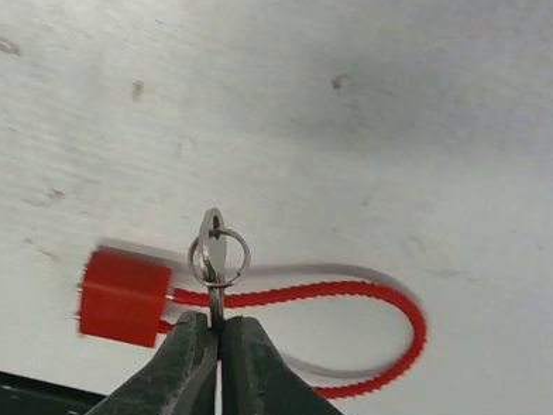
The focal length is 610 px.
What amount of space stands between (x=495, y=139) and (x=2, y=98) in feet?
0.52

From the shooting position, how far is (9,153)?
7.96 inches

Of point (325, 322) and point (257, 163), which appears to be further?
point (325, 322)

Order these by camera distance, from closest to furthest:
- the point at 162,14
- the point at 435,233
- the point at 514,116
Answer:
the point at 162,14, the point at 514,116, the point at 435,233

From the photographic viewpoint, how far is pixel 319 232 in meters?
0.22

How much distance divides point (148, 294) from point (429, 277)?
0.347 feet

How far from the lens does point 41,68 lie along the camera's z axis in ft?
0.61

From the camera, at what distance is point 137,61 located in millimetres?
185

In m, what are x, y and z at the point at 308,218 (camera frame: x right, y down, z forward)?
(0.011, 0.004, 0.220)

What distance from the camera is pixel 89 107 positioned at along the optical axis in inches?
7.60

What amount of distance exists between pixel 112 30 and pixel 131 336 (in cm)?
11.1

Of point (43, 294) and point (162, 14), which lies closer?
point (162, 14)

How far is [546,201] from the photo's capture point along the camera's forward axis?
0.711 ft

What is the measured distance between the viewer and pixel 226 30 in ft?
0.59

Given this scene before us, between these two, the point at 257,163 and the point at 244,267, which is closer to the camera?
the point at 257,163

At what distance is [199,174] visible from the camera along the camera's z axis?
208 mm

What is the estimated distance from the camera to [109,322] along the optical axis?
222mm

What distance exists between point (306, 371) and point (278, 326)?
3.1 centimetres

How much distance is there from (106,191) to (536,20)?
144mm

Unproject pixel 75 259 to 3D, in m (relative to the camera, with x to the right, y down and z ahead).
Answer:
(-0.077, 0.020, 0.230)

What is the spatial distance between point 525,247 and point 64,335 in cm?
18.7

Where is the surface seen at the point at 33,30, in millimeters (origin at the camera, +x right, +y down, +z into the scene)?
(-72, -52, 178)

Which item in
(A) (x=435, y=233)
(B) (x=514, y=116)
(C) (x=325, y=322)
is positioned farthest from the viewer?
(C) (x=325, y=322)
